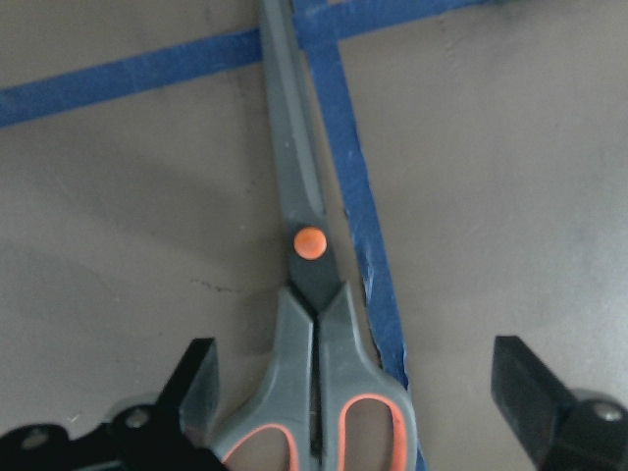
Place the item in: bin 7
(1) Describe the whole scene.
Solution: A closed pair of scissors with grey and orange handles lies on a plain greyish surface, with the blades pointing toward the top of the photo. Strips of blue tape cross near the top, one running across the surface and another running down beside the scissors. Two dark gripper fingers show at the lower left and lower right edges.
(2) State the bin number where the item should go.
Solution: The item should go in bin 7.
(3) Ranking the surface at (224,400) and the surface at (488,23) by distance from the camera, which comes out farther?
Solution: The surface at (224,400)
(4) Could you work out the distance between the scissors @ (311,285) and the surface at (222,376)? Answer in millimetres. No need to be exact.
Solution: Around 46 mm
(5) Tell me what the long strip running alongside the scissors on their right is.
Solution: A strip of blue tape lies next to the scissors on their right.
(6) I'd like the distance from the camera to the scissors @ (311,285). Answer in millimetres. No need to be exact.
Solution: Around 155 mm
